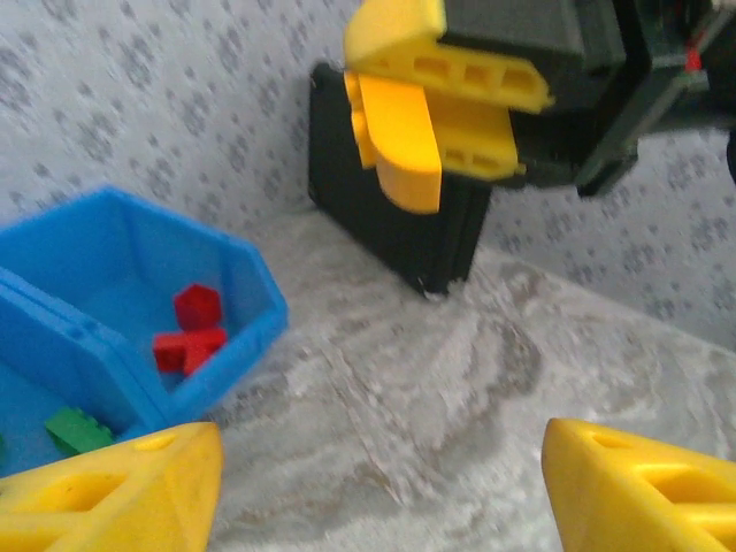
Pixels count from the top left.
the spot at (625, 259) distance to camera: 25 inches
the spot at (299, 155) camera distance: 28 inches
depth of the spot at (82, 245): 18 inches
